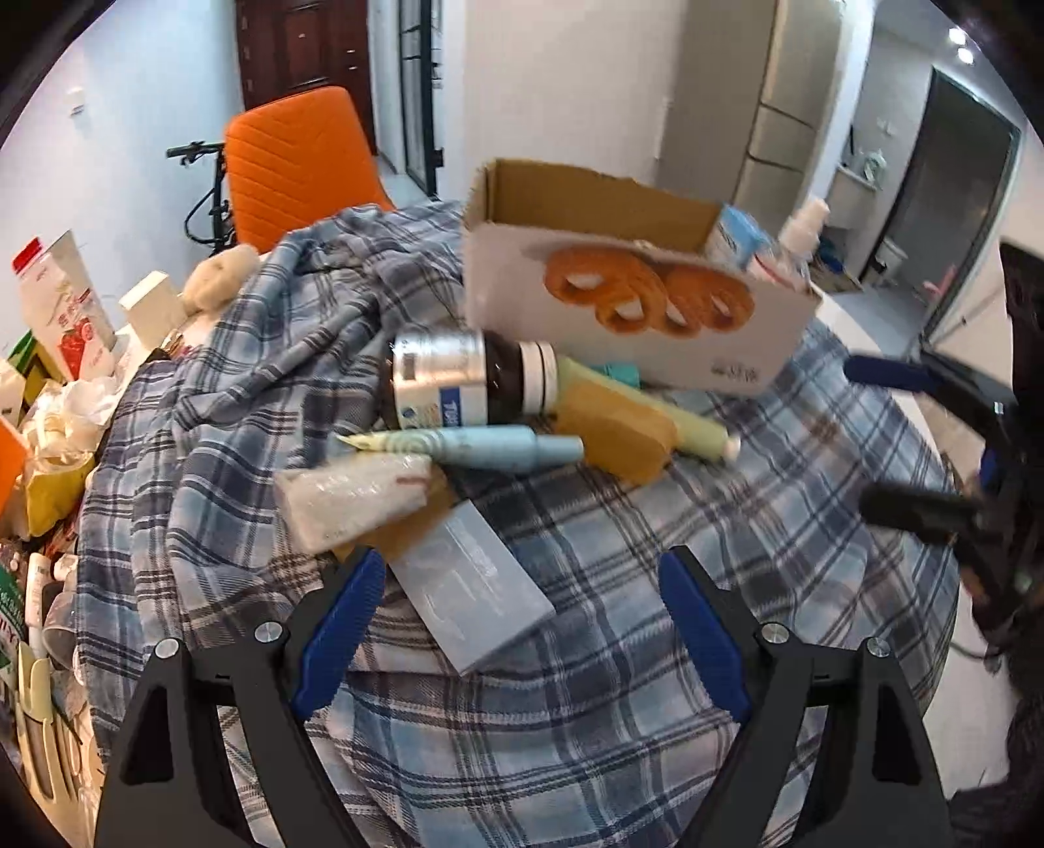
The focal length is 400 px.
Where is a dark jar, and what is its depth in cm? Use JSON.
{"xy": [470, 385], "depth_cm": 18.4}
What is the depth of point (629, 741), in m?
0.128
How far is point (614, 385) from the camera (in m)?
0.217
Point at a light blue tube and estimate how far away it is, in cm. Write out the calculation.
Position in the image: (483, 447)
Edge pixels: (357, 449), (584, 449)
Size in the image = 584 − 357 = 227 px
Actual size ≈ 10.4 cm
Depth = focal length × actual size ÷ size in the image = 400 × 10.4 ÷ 227 = 18.3 cm
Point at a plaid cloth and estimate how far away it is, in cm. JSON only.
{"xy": [620, 653], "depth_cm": 14.6}
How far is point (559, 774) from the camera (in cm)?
11.3
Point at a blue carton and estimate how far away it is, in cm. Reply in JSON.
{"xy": [738, 239], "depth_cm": 23.0}
